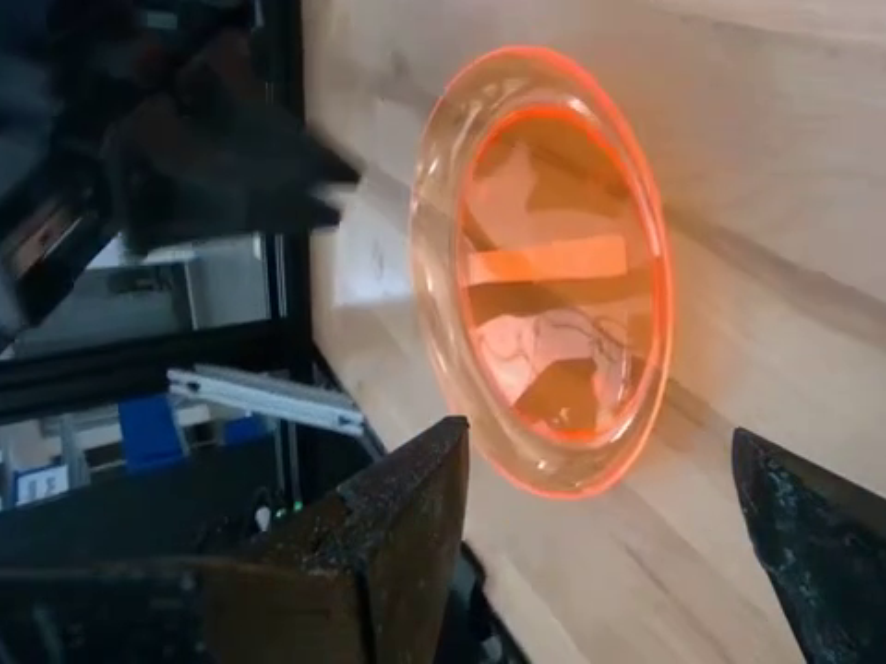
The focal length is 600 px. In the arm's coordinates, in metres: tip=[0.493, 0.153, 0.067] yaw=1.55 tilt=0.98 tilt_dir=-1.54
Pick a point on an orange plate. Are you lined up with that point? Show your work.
Orange plate: pixel (541, 257)
Where the gripper would land if it went straight down: (796, 357)
Offset right in the image ≈ -0.101 m
Offset up in the image ≈ 0.001 m
Image right, in the arm's axes = (cos(yaw), sin(yaw)) = (cos(1.55), sin(1.55)) = (0.021, 1.000)
Image up, in the arm's axes = (-sin(yaw), cos(yaw)) = (-1.000, 0.021)
Move = offset right * image right + offset up * image up = -0.101 * (0.021, 1.000) + 0.001 * (-1.000, 0.021) = (-0.003, -0.101) m
Goal = tip + move = (0.493, 0.153) + (-0.003, -0.101) = (0.490, 0.052) m
Length of the move = sqrt((-0.003)^2 + (-0.101)^2) = 0.101 m
Lined up (within 0.02 m)? 0.101 >= 0.02, so no
